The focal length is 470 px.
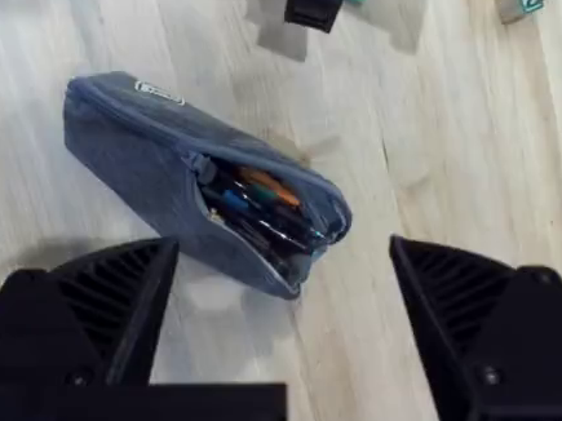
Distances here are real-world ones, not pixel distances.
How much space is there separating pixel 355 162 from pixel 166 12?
0.215 metres

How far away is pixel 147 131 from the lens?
307 millimetres

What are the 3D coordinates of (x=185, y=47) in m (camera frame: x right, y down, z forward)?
(-0.081, -0.139, 0.401)

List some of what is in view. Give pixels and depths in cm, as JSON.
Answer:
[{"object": "pale wooden table", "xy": [442, 153], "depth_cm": 48.7}, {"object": "grey pencil pouch", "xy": [185, 177], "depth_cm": 32.1}]

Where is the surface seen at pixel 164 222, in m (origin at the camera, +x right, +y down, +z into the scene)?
(-0.089, 0.009, 0.362)

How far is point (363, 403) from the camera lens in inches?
18.06

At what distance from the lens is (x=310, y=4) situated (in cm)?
33.5

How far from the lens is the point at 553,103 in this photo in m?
0.536

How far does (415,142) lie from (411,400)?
0.261 meters

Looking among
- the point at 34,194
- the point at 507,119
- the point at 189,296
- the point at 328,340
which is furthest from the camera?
the point at 507,119

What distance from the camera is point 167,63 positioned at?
1.299ft

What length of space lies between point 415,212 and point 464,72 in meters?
0.158

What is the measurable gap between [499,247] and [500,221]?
0.092 feet

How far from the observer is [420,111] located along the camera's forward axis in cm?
47.8

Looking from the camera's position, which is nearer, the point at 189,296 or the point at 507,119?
the point at 189,296

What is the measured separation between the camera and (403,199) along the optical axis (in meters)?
0.472

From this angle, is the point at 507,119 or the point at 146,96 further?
the point at 507,119

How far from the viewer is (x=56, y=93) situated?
14.50 inches
